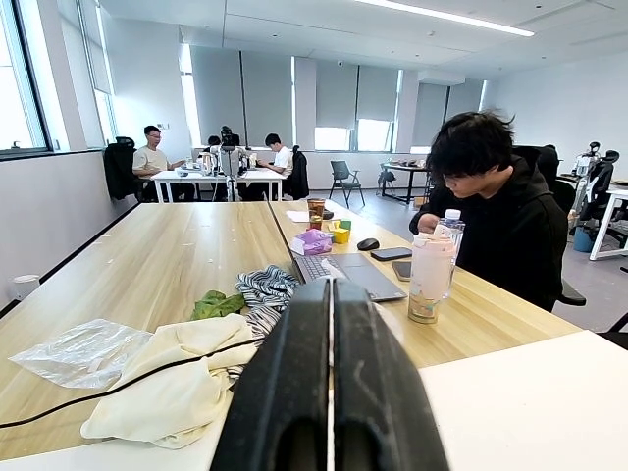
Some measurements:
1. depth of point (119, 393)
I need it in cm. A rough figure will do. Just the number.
37
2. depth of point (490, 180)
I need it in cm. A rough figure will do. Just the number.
83
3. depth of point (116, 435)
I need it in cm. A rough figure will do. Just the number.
35
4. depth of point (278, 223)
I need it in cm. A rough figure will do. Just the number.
122
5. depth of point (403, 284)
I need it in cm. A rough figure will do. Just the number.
76
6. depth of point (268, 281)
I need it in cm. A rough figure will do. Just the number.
70
